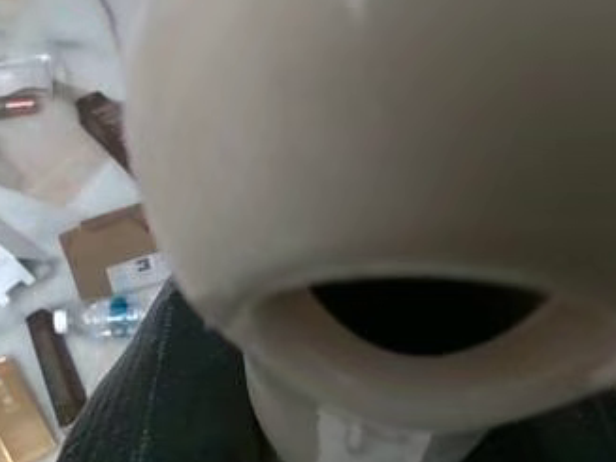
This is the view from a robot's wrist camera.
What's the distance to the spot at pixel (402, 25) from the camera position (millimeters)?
47
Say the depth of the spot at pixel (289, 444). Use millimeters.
68
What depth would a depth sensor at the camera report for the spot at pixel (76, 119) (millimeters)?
1149
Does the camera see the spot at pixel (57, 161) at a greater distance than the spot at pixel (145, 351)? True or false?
True
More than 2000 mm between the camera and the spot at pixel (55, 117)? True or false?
False
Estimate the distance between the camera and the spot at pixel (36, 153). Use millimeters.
1098
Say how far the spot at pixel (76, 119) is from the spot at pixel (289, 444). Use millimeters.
1153
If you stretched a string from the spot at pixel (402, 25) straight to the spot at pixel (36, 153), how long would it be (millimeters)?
1130
